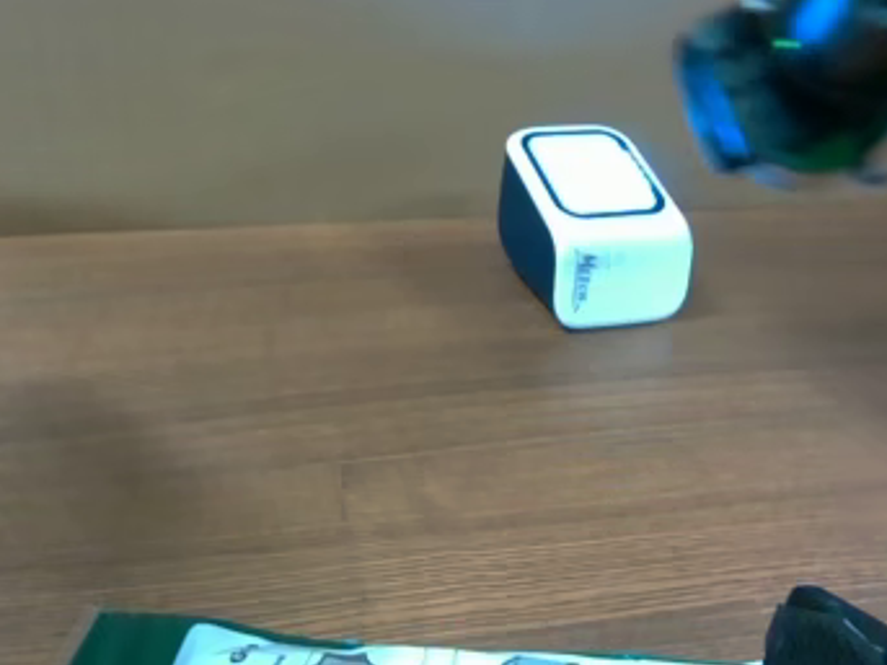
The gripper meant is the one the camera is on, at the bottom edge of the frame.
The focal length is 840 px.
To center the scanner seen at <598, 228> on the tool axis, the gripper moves 6in right and 3in down.
